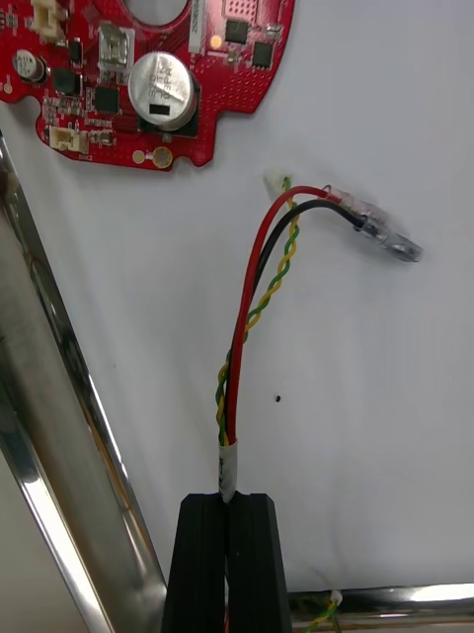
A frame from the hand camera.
Quick one: depth of point 235,275 in inches? Format: JSON

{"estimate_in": 5.1}

Quick one: depth of point 93,245 in inches? Format: JSON

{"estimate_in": 5.2}

Quick one: depth of point 154,88 in inches? Format: JSON

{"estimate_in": 3.7}

